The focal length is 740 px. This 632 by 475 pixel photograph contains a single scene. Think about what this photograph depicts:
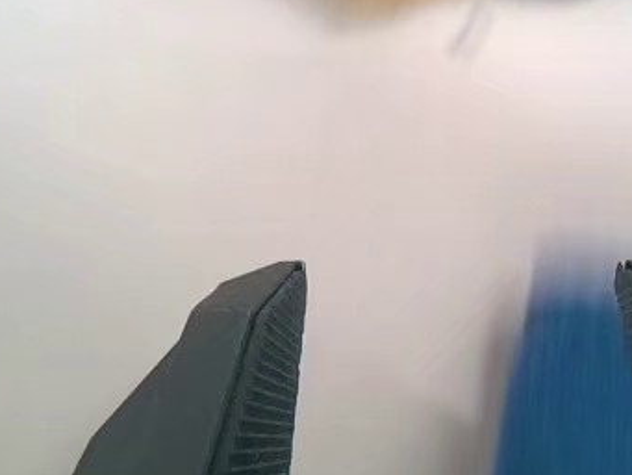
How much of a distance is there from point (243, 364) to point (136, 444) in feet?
0.041

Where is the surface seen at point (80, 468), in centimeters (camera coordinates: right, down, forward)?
(-2.0, 2.0, 6.6)

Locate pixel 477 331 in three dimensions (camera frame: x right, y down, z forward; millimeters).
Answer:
(30, 17, 132)

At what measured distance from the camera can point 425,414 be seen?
11.9 centimetres

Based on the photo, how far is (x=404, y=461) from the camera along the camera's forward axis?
0.112 m

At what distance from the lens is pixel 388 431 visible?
0.379 feet

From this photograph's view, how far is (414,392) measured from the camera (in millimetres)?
122

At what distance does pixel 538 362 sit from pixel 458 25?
0.332ft

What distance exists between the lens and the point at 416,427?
117 mm

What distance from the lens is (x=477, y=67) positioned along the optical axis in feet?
0.597

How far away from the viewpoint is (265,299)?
86 mm

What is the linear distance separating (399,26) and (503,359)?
0.320ft

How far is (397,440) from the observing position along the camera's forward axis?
0.115m

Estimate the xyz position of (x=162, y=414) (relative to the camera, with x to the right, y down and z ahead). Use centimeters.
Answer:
(-1.4, 1.6, 6.9)

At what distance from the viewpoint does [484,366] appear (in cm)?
12.7

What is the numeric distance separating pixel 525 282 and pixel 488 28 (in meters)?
0.083
